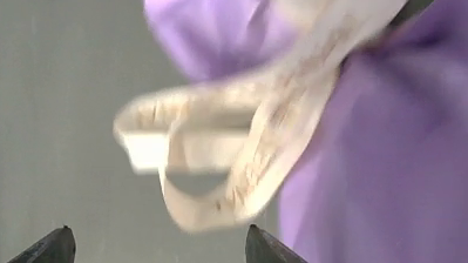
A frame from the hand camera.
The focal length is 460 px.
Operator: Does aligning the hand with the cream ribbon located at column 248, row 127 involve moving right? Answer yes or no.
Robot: yes
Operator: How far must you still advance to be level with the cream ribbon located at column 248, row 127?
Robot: 0.081 metres
